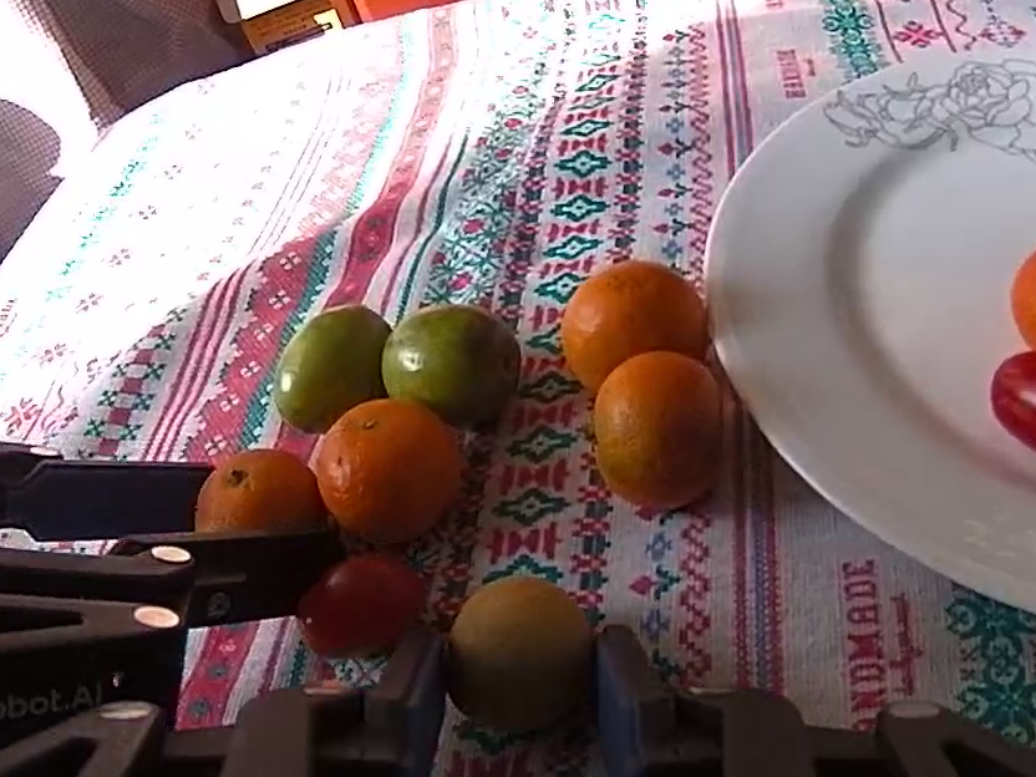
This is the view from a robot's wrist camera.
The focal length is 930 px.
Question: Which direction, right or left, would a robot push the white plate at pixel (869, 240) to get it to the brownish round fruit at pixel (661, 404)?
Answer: left

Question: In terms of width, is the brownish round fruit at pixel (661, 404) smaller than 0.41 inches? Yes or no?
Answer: no

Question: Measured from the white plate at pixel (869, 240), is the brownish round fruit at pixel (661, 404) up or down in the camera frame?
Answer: down

